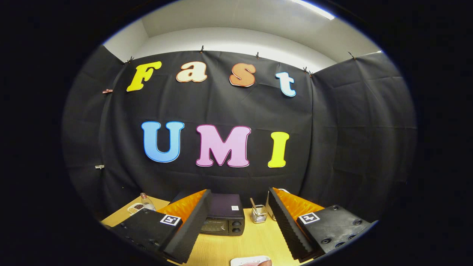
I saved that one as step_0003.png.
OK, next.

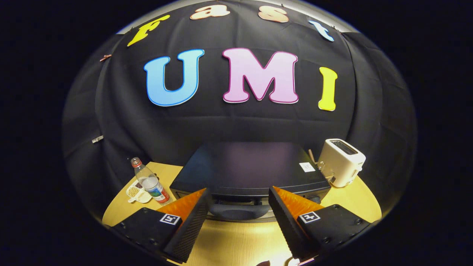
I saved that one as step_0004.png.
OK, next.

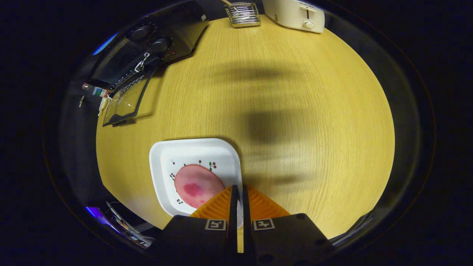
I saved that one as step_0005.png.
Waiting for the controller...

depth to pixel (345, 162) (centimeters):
12.8
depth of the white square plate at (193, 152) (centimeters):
17.4
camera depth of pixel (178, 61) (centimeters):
20.3
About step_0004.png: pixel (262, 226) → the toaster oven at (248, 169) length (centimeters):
21.1
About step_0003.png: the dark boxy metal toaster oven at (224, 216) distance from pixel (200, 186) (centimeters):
42.2
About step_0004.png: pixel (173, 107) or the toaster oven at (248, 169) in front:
toaster oven at (248, 169)
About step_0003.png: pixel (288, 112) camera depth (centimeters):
92.9
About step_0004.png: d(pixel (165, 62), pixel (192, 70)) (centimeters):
17.6
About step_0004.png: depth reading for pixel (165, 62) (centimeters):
43.3
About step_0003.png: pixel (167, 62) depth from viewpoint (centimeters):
78.0
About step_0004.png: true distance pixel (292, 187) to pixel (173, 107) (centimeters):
57.7
